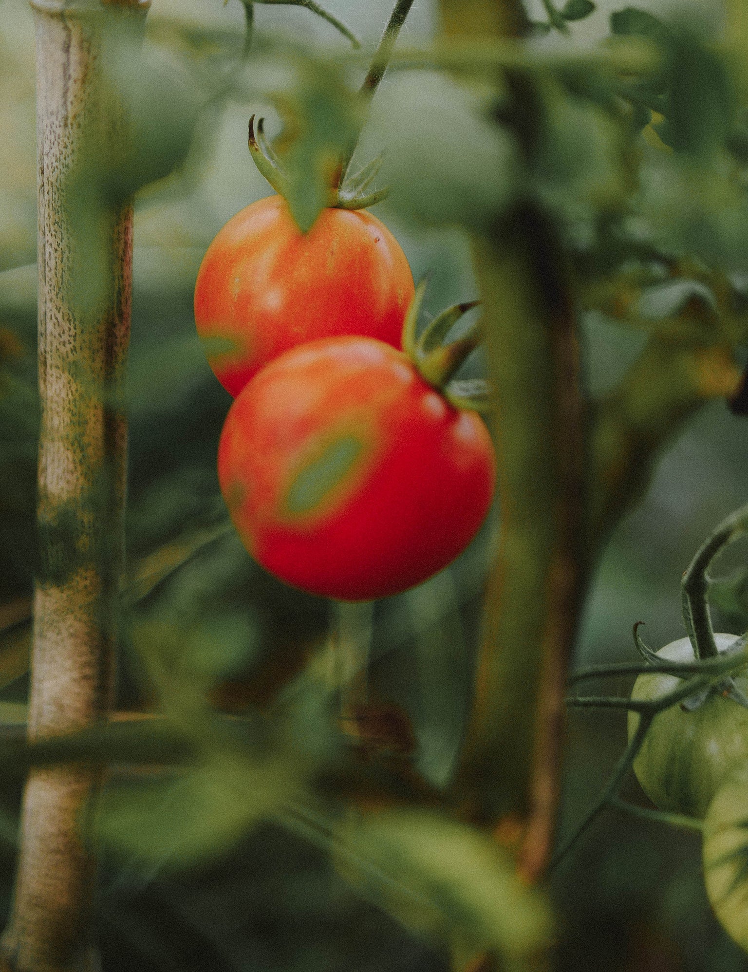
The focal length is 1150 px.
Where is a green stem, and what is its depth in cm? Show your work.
Pixel: (529, 532)
Edge pixels: (524, 868), (533, 212)
Size in pixels = sqrt((533 - 524)**2 + (868 - 212)**2) = 656 px
Actual size ~ 10.8 cm
Depth = focal length * actual size / size in pixels = 1150 * 10.8 / 656 = 18.9 cm
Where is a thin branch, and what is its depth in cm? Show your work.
Pixel: (608, 789)
Edge pixels: (552, 869), (651, 718)
Size in pixels = sqrt((651 - 552)**2 + (869 - 718)**2) = 181 px
Actual size ~ 3.9 cm
Depth = focal length * actual size / size in pixels = 1150 * 3.9 / 181 = 24.8 cm
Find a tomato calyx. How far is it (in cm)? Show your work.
Pixel: (337, 194)
Edge pixels: (250, 150), (384, 198)
Size in pixels = sqrt((384 - 250)**2 + (198 - 150)**2) = 142 px
Actual size ~ 3.6 cm
Depth = focal length * actual size / size in pixels = 1150 * 3.6 / 142 = 29.2 cm
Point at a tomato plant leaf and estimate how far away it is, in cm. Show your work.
Pixel: (445, 883)
Edge pixels: (344, 828), (548, 939)
Size in pixels = sqrt((548 - 344)**2 + (939 - 828)**2) = 232 px
Actual size ~ 3.7 cm
Depth = focal length * actual size / size in pixels = 1150 * 3.7 / 232 = 18.3 cm
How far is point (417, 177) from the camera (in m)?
0.166
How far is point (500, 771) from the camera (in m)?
0.199
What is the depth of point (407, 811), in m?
0.196
